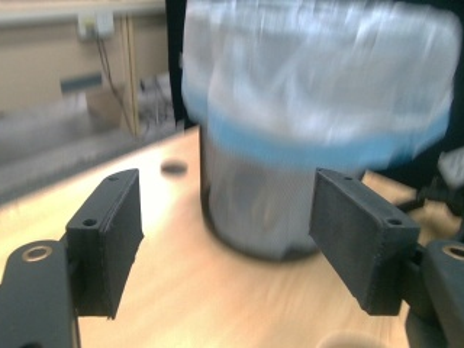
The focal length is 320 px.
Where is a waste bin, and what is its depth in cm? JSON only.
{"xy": [293, 145], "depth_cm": 23.9}
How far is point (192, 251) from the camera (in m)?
0.400
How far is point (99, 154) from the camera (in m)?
1.711
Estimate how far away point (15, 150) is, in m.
1.711
